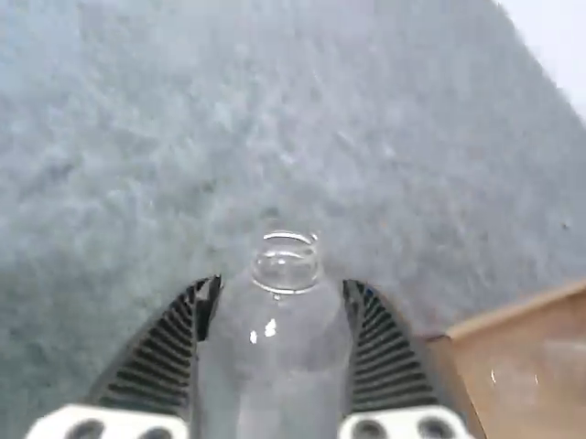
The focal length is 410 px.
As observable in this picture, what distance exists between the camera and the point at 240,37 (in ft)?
1.18

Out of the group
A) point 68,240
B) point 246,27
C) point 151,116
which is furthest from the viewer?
point 246,27

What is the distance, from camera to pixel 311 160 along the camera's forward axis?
30.2 cm

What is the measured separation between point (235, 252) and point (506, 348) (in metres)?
0.22

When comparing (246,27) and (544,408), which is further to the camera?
(246,27)

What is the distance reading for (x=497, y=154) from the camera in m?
0.41

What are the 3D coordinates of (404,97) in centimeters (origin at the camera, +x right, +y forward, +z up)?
(10.0, 40.1, 11.9)

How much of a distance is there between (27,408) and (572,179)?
48.5cm

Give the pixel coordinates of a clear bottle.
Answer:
[274, 358]

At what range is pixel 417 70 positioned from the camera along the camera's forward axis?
423 mm

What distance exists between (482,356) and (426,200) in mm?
129

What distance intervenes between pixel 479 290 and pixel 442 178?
0.10 m

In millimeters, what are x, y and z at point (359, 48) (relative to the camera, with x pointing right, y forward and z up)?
(57, 410, 171)

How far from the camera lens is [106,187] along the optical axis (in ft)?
0.84

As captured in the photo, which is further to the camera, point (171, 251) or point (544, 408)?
point (544, 408)

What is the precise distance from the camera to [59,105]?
27.9 cm

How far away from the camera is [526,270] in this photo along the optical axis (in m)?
0.35

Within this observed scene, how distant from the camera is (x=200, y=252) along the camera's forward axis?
24.5cm
